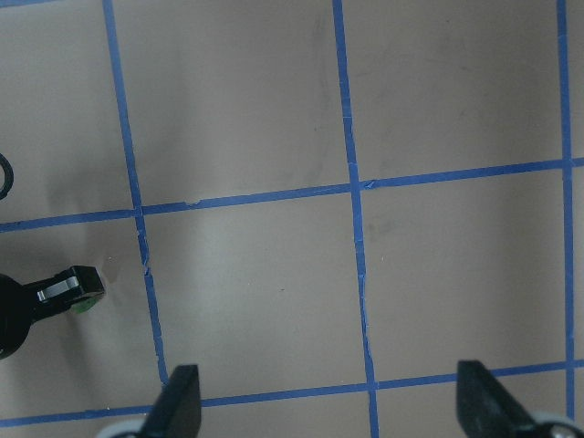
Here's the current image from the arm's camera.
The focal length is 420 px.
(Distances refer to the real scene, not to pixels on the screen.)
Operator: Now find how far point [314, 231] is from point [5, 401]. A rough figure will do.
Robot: Somewhere around 42 centimeters.
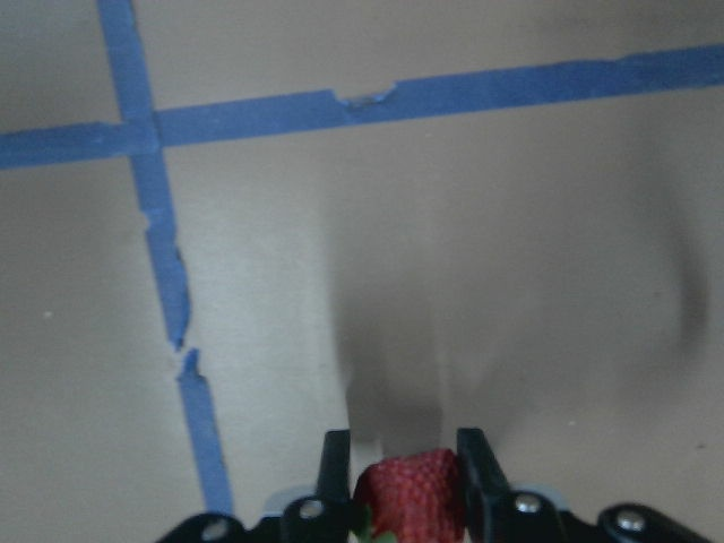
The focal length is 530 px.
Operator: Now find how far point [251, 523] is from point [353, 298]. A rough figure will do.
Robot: Somewhere around 9 centimeters.
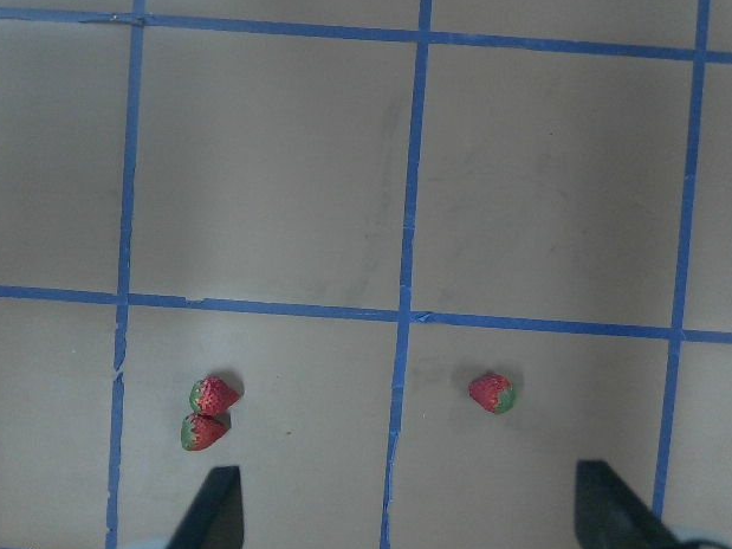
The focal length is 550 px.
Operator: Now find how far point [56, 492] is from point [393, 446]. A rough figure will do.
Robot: Somewhere around 30 centimeters.
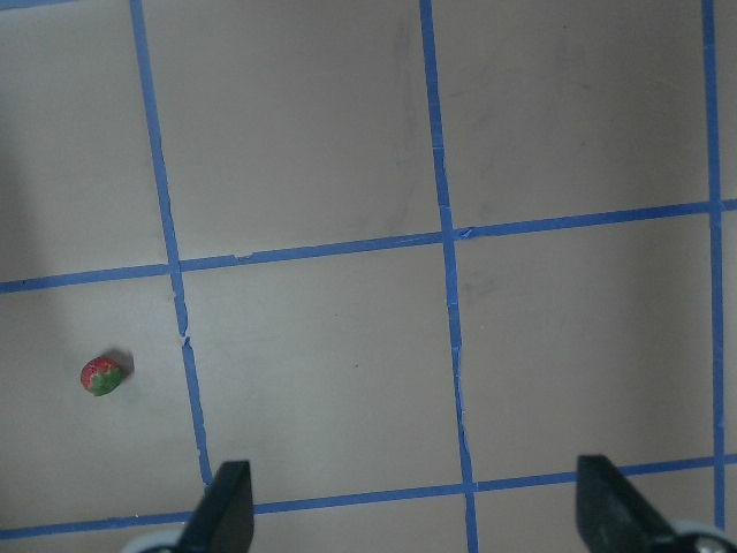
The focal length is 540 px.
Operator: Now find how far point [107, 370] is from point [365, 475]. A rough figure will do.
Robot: Somewhere around 25 centimeters.
